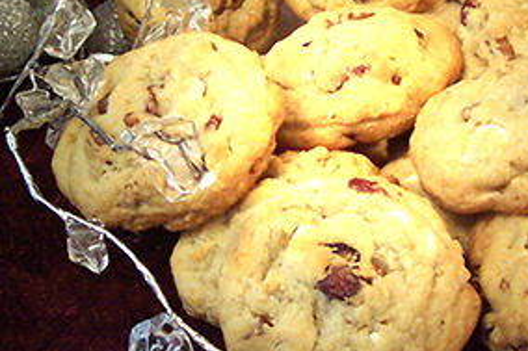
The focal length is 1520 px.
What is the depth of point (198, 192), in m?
0.390
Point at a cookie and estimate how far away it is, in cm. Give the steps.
Pixel: (331, 283)
Opposite edges: (183, 234), (476, 324)
Apparent span = √((476 - 183)² + (324 - 234)²) = 307 px
Physical span ≈ 7.6 cm
Distance from the camera = focal length · physical span / apparent span = 1520 · 7.6 / 307 = 37.6 cm
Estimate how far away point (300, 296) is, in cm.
37.5
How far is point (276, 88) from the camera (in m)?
0.406
